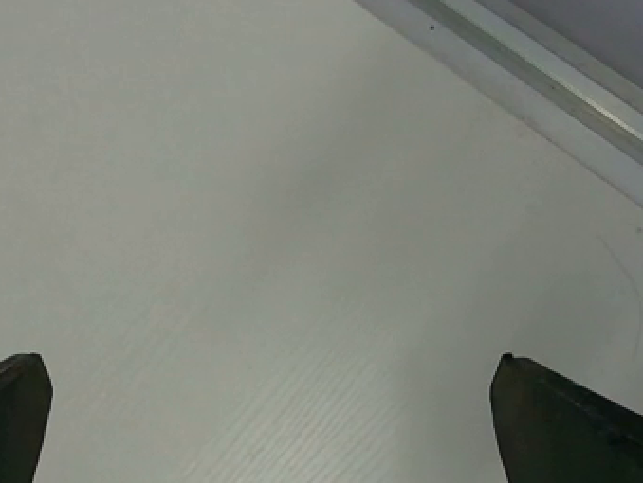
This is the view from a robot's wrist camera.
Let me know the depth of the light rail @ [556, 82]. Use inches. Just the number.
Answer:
14.2
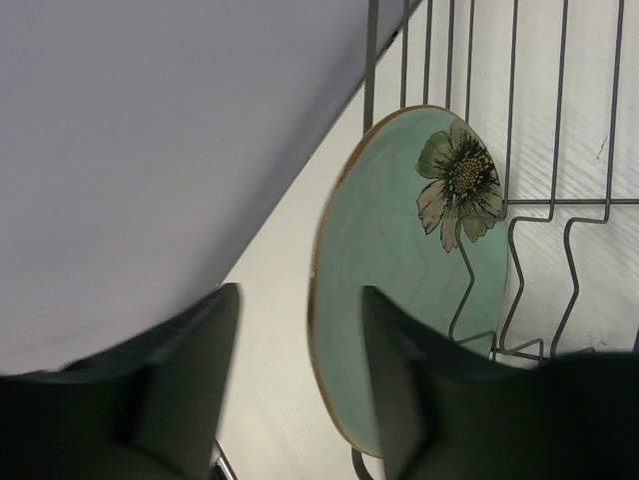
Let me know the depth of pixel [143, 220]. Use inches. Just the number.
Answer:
15.4
